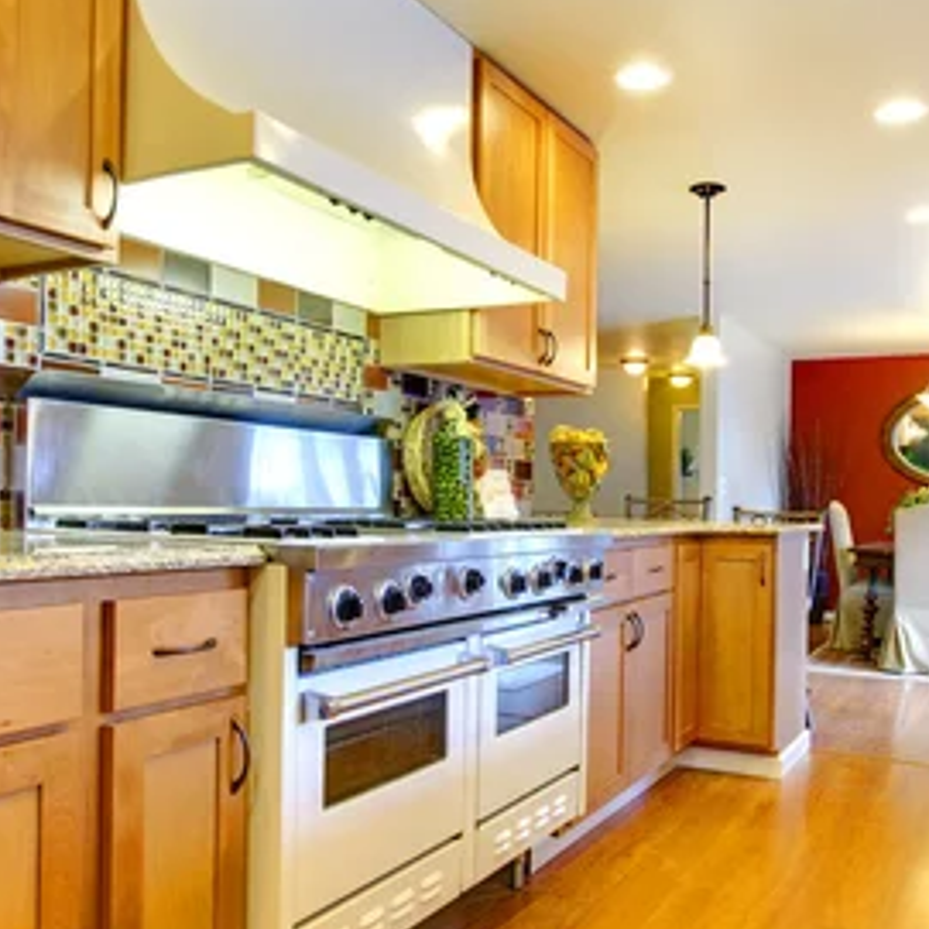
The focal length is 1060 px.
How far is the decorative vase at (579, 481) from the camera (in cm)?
347.9
